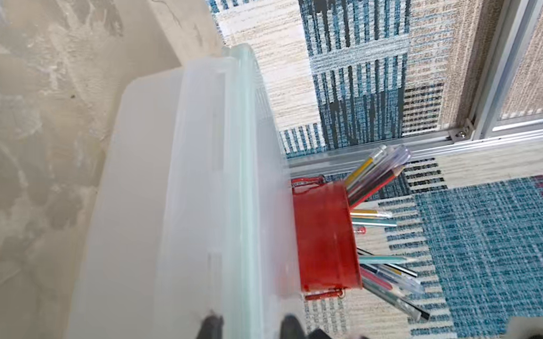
Operator: What is the depth value of the red pencil cup at (323, 245)? Answer in a sentence.
Robot: The depth at the red pencil cup at (323, 245) is 30.6 centimetres.
Operator: What is the depth value of the spot at (246, 276)? Answer in a sentence.
Robot: The depth at the spot at (246, 276) is 9.9 centimetres.
Operator: What is the depth value of the spot at (540, 108)? Answer in a sentence.
Robot: The depth at the spot at (540, 108) is 62.4 centimetres.
Operator: What is the depth value of the spot at (462, 95)? Answer in a sentence.
Robot: The depth at the spot at (462, 95) is 59.0 centimetres.
Operator: What is the depth value of the spot at (238, 206)? Answer in a sentence.
Robot: The depth at the spot at (238, 206) is 11.2 centimetres.
Operator: What is the depth value of the spot at (494, 54)? Answer in a sentence.
Robot: The depth at the spot at (494, 54) is 49.9 centimetres.
Operator: Distance of the spot at (109, 55) from the lens? Answer in a sentence.
Robot: The spot at (109, 55) lies at roughly 18.2 centimetres from the camera.
Operator: distance from camera to the spot at (389, 310)? Answer in a sentence.
Robot: The z-distance from the camera to the spot at (389, 310) is 56.9 centimetres.
